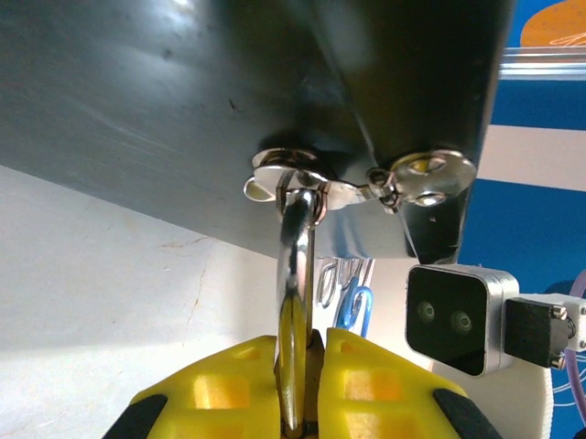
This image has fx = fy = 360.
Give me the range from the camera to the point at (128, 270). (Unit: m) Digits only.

0.149

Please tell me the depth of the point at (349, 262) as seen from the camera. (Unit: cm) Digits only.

45.0

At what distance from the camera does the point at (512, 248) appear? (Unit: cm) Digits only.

61.9

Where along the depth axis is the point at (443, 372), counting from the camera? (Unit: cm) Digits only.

16.2

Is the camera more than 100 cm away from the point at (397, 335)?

no

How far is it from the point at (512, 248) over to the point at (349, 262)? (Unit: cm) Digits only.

35.3

